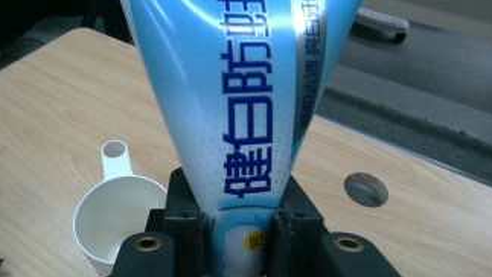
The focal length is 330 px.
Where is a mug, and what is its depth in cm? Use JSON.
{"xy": [115, 216], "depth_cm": 29.6}
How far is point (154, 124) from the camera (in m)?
0.443
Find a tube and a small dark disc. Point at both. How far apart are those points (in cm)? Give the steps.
Tube: pixel (242, 102), depth ≈ 6.9 cm
Small dark disc: pixel (366, 191), depth ≈ 39.1 cm
Difference in the image plane ≈ 19.3 cm
Depth difference = 39.1 - 6.9 = 32.2 cm
Straight-line distance = √(difference in the image plane² + depth difference²) = √(19.3² + 32.2²) = 37.5 cm
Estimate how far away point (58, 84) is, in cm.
49.5
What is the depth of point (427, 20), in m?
1.169
